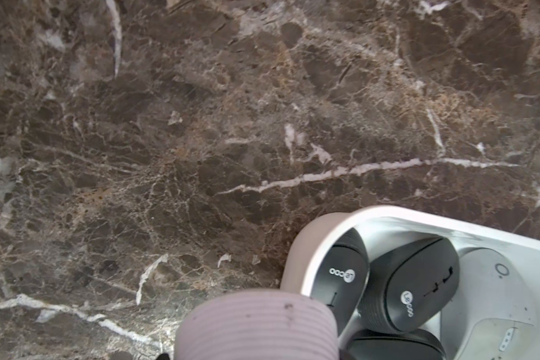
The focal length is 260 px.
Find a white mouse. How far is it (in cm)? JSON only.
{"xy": [489, 320], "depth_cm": 20.9}
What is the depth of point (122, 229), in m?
0.183
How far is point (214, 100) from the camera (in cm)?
18.4
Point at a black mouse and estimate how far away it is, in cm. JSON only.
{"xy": [414, 275], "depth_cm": 19.7}
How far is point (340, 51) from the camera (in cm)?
19.6
